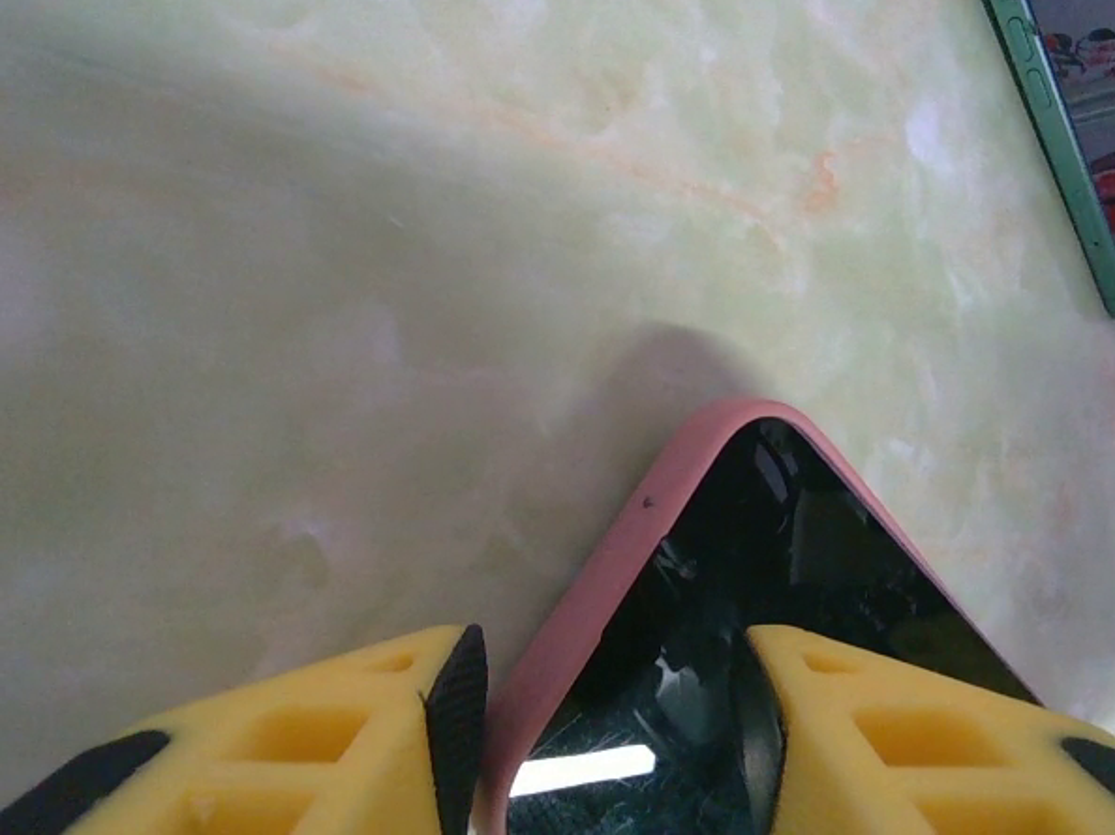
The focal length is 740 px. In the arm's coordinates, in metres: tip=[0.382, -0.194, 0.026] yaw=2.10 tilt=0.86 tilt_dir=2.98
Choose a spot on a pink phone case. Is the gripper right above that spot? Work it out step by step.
Pink phone case: at (622, 552)
Spot straight below the gripper: (585, 608)
Gap right in the image: about 0.006 m
Gap up in the image: about 0.007 m
Image right, in the arm's axes = (cos(yaw), sin(yaw)) = (cos(2.10), sin(2.10)) = (-0.505, 0.863)
Image up, in the arm's axes = (-sin(yaw), cos(yaw)) = (-0.863, -0.505)
Move = gap right * image right + gap up * image up = 0.006 * (-0.505, 0.863) + 0.007 * (-0.863, -0.505) = (-0.009, 0.002) m
Goal = tip + move = (0.382, -0.194) + (-0.009, 0.002) = (0.373, -0.192) m
Length of the move = sqrt((-0.009)^2 + 0.002^2) = 0.009 m
Lined up (within 0.02 m)? 0.009 < 0.02, so yes
